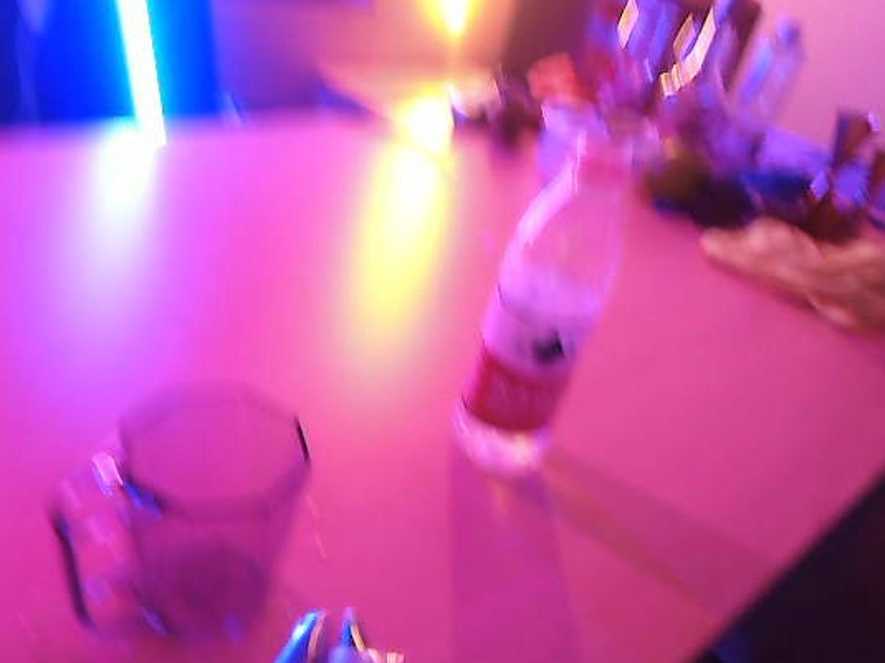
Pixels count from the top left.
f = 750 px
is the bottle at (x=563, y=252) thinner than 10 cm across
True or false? true
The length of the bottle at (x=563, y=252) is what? 22.2 cm
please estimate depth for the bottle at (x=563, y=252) 42.8 cm
